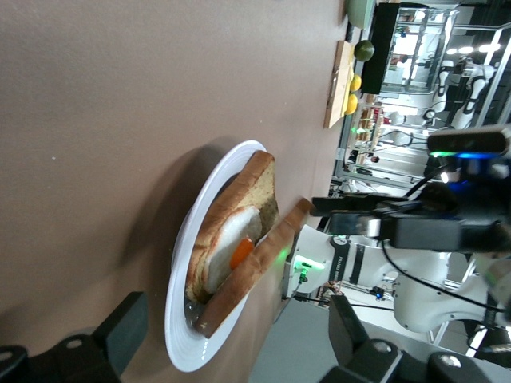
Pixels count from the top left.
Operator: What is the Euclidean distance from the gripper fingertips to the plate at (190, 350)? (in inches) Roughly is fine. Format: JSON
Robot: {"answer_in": 5}
